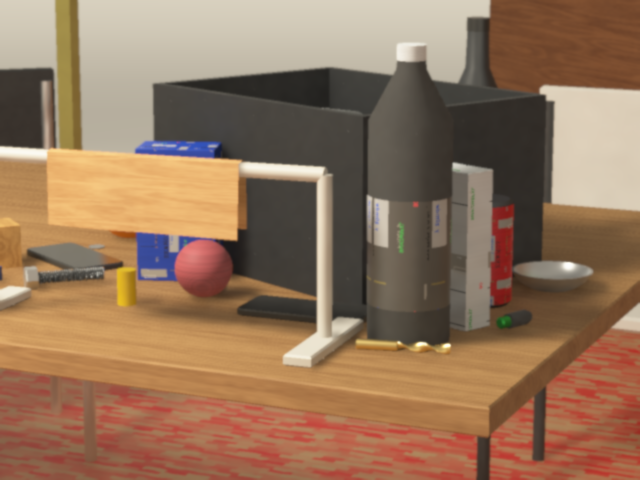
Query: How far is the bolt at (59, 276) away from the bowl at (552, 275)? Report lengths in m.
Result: 0.59
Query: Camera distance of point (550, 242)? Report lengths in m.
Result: 2.30
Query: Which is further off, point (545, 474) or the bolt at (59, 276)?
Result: point (545, 474)
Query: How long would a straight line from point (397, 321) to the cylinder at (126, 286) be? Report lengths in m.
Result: 0.35
